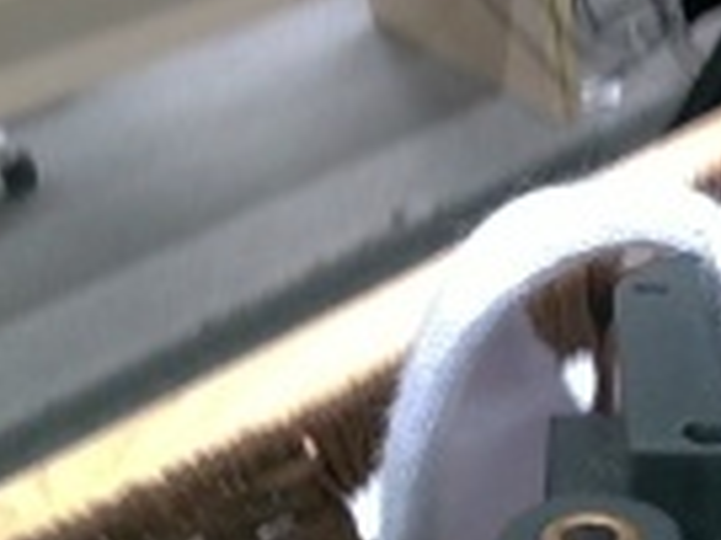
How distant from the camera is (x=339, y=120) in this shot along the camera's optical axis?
197.3 centimetres

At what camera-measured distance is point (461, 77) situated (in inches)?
79.20

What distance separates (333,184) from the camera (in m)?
1.812

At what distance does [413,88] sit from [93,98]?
0.594 meters

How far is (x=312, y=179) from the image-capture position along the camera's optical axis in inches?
72.59

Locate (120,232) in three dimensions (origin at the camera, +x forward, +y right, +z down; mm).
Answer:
(1828, -342, -54)

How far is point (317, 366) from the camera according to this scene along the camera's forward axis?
1.574ft

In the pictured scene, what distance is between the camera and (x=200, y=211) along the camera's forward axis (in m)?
1.836

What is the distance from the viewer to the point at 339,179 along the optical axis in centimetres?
182.8

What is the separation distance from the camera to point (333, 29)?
225.8cm

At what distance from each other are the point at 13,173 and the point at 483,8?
0.791 metres

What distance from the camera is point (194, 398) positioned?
0.484 m

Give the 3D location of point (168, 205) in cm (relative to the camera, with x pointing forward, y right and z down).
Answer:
(186.5, -27.9, -9.7)

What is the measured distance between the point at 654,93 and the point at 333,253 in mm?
579

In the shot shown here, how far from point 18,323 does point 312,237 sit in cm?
40.7

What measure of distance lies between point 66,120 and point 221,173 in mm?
399

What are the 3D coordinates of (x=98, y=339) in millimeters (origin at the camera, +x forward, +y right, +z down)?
(1626, -331, 92)
